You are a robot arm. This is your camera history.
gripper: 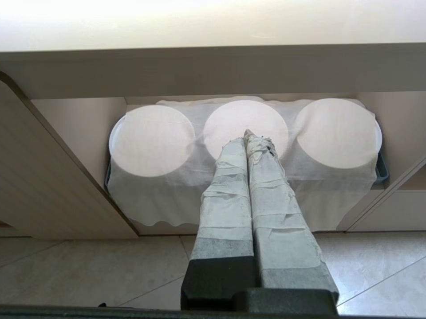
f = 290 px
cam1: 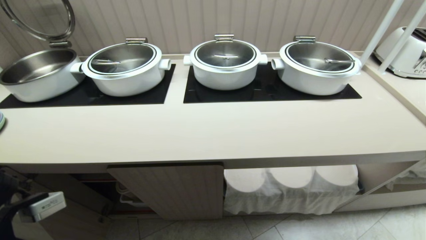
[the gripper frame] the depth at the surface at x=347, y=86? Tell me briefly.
17.8 inches, roughly.
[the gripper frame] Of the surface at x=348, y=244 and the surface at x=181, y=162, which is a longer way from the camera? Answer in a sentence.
The surface at x=348, y=244 sits farther back.
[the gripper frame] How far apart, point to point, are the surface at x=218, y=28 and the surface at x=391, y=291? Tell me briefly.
Just about 44.2 inches.
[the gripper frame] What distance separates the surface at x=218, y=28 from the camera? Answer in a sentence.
It's roughly 15.8 inches from the lens.
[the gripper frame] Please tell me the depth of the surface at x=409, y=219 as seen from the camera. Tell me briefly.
Estimated at 39.5 inches.
